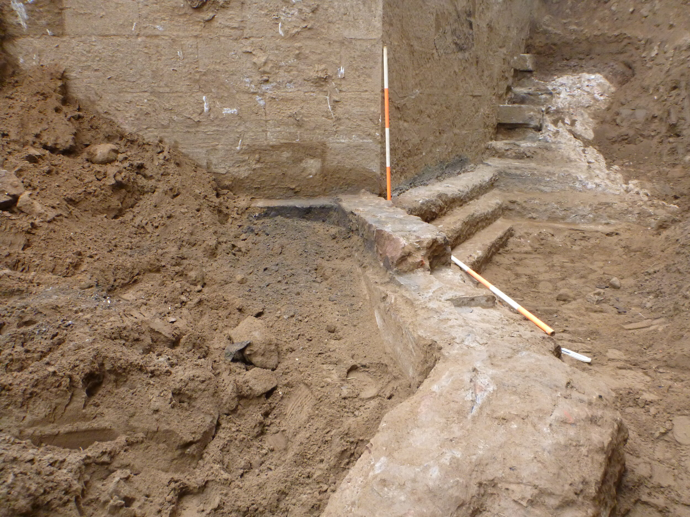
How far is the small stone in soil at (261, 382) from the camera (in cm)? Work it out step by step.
Edge pixels: (242, 382), (277, 382)
Physical size ~ 14.2 cm
Size in the image = 277 - 242 = 35 px
Focal length ~ 470 px
Depth = focal length * physical size / size in the image = 470 * 14.2 / 35 = 190.7 cm
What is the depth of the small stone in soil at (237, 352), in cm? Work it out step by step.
Edge pixels: (224, 358), (250, 341)
Physical size ~ 13.0 cm
Size in the image = sqrt((250 - 224)**2 + (358 - 341)**2) = 31 px
Depth = focal length * physical size / size in the image = 470 * 13.0 / 31 = 197.1 cm
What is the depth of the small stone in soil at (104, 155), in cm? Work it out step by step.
Edge pixels: (86, 156), (118, 151)
Physical size ~ 19.0 cm
Size in the image = sqrt((118 - 86)**2 + (156 - 151)**2) = 32 px
Depth = focal length * physical size / size in the image = 470 * 19.0 / 32 = 279.1 cm
